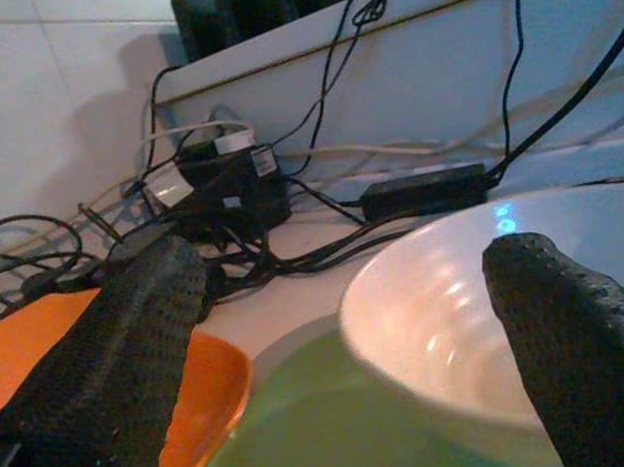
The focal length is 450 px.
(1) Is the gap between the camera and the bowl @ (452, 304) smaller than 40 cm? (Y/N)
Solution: Y
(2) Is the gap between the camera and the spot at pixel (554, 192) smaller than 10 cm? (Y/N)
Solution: N
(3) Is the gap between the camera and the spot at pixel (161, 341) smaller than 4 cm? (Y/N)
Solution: N
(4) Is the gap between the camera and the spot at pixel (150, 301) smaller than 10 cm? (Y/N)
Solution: Y
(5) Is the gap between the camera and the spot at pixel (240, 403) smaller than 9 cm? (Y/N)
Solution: N
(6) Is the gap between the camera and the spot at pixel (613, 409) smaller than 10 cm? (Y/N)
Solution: Y
